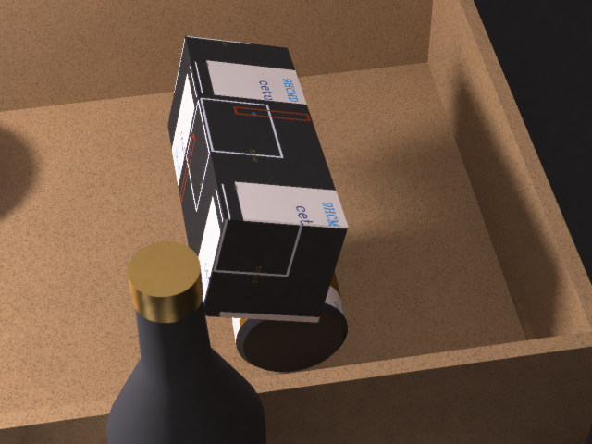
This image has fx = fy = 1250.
In this image, the depth of the box seen at x=253, y=182 is roughly 0.721 m.
In this image, the depth of the surface at x=512, y=240 is roughly 0.858 m.
In this image, the depth of the surface at x=474, y=140 is roughly 0.927 m.
In this image, the depth of the surface at x=153, y=154 is roughly 0.983 m.
In this image, the depth of the surface at x=471, y=369 is roughly 0.704 m.
In this image, the depth of the surface at x=424, y=16 is roughly 1.016 m.
